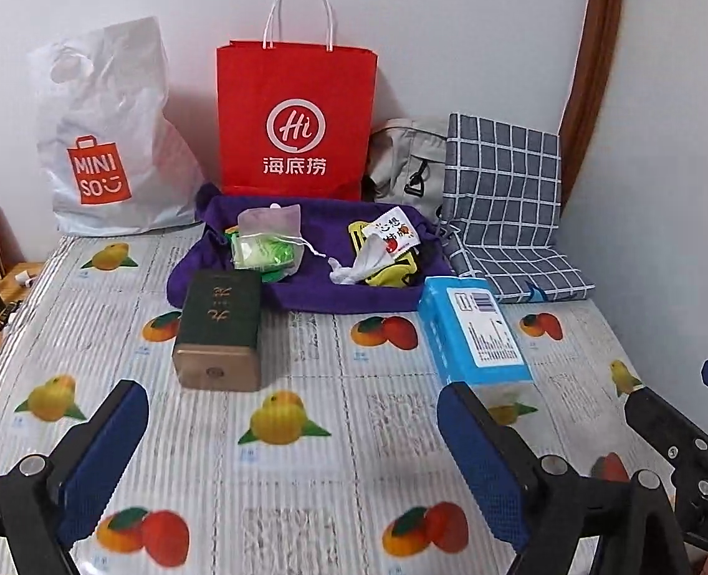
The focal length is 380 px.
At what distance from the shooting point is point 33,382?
0.993 feet

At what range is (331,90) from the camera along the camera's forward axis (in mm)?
493

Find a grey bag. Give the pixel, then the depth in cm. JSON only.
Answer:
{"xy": [402, 159], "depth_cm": 60.6}

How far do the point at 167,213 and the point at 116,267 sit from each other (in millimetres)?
111

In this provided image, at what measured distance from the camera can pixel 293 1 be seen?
1.587ft

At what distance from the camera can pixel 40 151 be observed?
0.398m

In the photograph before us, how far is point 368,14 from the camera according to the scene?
522mm

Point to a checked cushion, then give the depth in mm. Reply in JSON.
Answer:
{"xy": [505, 196], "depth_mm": 601}

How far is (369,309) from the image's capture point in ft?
1.562

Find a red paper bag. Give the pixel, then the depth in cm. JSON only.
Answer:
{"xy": [296, 121], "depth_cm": 51.4}

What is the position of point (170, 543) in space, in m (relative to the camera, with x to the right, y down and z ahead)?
(-0.141, 0.215, 0.238)

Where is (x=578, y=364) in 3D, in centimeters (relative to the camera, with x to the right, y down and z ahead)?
(32.6, 10.9, 47.6)

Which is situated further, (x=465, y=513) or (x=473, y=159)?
(x=473, y=159)

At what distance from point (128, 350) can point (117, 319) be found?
0.179 feet

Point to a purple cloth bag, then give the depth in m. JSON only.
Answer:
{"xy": [337, 283], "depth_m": 0.496}

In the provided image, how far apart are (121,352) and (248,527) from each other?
239 millimetres

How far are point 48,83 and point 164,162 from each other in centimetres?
20.5

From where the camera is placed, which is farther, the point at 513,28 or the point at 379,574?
the point at 513,28

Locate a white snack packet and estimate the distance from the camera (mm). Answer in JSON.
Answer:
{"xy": [393, 237], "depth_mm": 513}

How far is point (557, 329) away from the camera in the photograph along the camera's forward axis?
1.703 ft

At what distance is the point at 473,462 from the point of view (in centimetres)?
9.2

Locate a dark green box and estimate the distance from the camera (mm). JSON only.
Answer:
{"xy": [222, 330], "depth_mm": 343}

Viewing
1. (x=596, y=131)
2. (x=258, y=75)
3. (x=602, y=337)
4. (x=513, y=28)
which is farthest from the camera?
(x=596, y=131)
